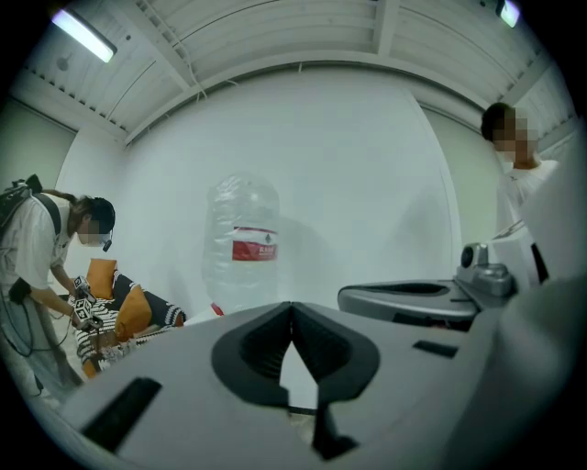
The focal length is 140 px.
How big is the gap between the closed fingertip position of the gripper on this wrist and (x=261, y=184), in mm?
414

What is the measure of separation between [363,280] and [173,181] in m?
1.468

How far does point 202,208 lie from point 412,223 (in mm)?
1180

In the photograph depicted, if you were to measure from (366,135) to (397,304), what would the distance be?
90.7 cm

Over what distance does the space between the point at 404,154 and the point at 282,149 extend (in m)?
0.707

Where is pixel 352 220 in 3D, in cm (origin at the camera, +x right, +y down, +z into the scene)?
(28.2, -6.1, 60.2)

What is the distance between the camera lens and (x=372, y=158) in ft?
2.019

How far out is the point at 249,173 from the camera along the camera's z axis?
417 millimetres

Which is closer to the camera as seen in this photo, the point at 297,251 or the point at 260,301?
the point at 260,301

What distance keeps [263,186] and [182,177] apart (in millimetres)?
893

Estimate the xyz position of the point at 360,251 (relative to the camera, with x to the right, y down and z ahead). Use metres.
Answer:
(0.314, 0.081, 0.581)

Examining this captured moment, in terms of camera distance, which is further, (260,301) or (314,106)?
(314,106)

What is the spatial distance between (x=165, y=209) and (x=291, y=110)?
1.187 metres

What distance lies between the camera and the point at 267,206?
45.6 centimetres

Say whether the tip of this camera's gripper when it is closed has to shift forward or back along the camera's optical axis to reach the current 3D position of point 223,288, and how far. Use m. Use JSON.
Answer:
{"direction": "forward", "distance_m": 0.264}

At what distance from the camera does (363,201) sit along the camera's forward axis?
603 mm

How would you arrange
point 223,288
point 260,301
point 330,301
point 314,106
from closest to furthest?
point 223,288 → point 260,301 → point 330,301 → point 314,106

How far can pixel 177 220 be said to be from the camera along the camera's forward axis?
0.817 m

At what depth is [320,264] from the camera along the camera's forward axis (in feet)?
1.987

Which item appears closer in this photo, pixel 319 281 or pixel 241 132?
pixel 319 281

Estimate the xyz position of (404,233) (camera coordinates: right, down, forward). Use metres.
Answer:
(0.537, -0.002, 0.552)

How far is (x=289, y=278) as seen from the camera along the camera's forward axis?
0.623 metres

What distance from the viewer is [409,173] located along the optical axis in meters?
0.572

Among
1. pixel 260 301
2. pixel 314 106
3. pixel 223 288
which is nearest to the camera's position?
pixel 223 288

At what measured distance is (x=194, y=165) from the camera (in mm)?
852

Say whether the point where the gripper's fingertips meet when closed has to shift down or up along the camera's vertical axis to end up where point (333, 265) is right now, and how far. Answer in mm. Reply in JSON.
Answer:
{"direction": "down", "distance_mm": 89}

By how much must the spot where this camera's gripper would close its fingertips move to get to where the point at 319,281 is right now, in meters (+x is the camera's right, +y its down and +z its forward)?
(0.120, 0.160, 0.488)
